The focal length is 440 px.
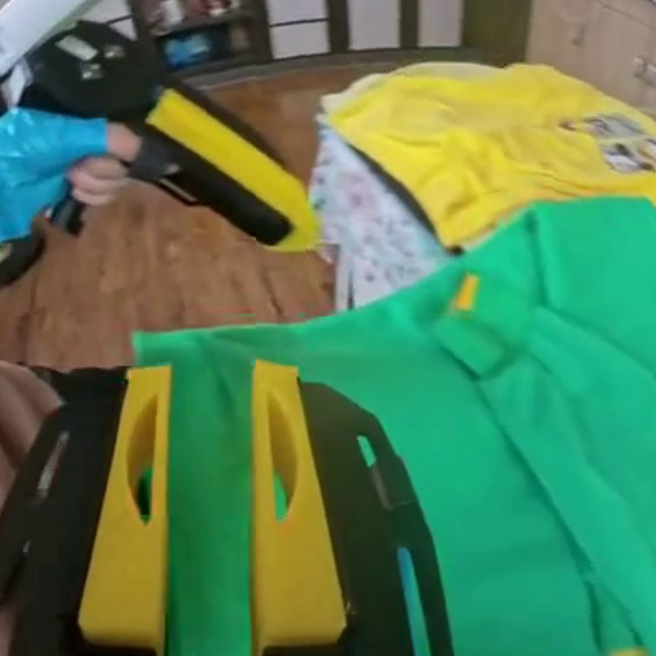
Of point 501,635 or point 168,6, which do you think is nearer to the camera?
point 501,635

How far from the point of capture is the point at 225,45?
2.72m

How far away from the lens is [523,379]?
0.35 metres

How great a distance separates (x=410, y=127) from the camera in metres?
0.69

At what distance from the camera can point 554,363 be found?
381mm

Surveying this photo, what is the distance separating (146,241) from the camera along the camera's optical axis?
1.55 metres

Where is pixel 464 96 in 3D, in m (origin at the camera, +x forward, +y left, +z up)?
(0.754, -0.269, 0.422)

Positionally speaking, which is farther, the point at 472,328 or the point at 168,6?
the point at 168,6

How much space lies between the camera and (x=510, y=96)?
0.78 m

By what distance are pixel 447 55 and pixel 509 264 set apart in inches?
125.10

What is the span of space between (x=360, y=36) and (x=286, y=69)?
0.58 meters

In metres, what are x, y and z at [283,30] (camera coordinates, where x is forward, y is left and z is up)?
(2.591, 0.188, 1.994)

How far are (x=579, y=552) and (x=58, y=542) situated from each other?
395mm

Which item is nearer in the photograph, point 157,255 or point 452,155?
point 452,155

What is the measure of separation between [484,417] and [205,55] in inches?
126.45

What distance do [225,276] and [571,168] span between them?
1.08 metres

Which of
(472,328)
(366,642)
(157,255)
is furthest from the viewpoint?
(157,255)

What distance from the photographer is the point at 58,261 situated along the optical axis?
4.849 feet

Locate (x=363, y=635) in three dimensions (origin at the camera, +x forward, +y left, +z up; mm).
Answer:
(57, -8, -46)

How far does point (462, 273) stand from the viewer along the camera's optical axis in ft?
1.46

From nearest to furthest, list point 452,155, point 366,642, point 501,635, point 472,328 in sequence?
1. point 366,642
2. point 501,635
3. point 472,328
4. point 452,155

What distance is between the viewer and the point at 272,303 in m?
1.34

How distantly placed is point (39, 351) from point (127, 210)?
0.78 metres
